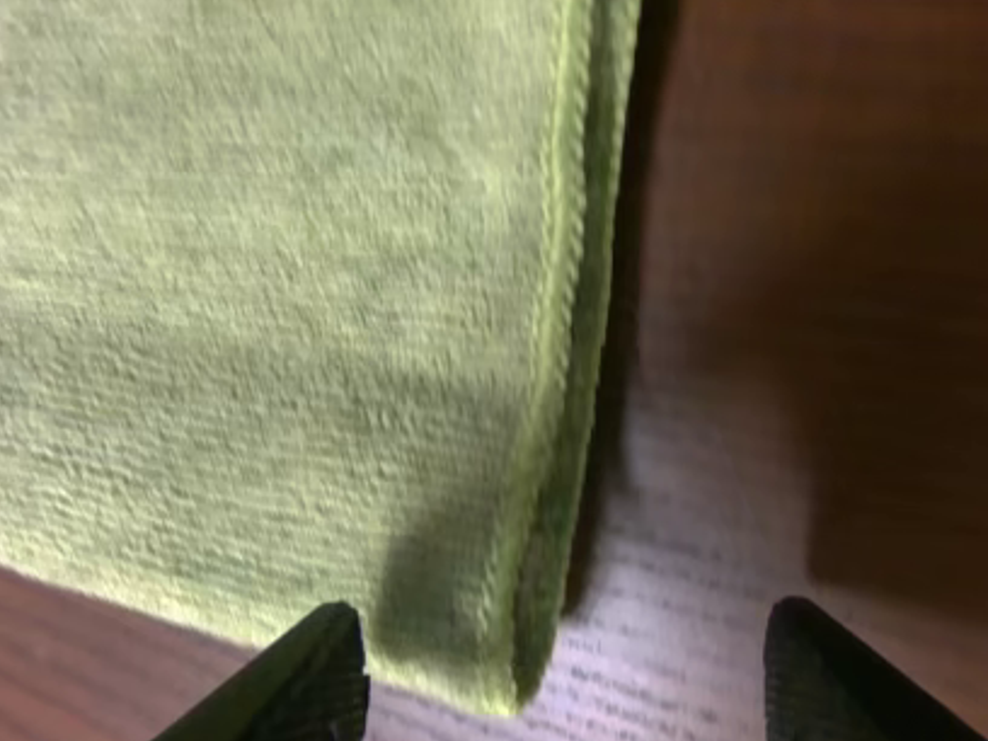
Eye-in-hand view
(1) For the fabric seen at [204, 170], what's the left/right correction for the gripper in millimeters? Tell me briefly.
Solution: From here, 54 mm left.
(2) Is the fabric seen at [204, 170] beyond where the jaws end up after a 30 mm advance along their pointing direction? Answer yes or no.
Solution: yes
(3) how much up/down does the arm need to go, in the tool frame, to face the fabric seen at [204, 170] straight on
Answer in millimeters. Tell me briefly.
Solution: Roughly 49 mm up.
